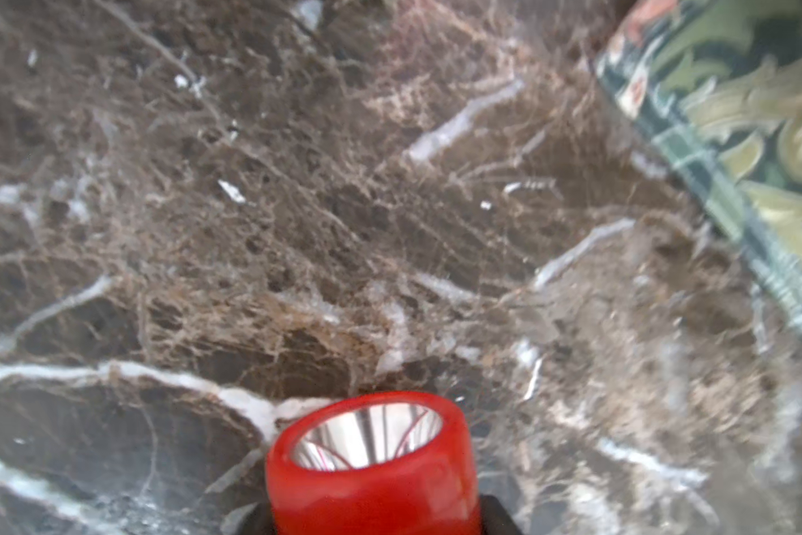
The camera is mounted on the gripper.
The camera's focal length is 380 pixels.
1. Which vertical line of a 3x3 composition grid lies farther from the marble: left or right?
right
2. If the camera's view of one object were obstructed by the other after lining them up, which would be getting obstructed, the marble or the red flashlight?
the marble
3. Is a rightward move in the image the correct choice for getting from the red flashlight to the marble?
no
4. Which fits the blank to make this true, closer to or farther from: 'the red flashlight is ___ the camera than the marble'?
closer to
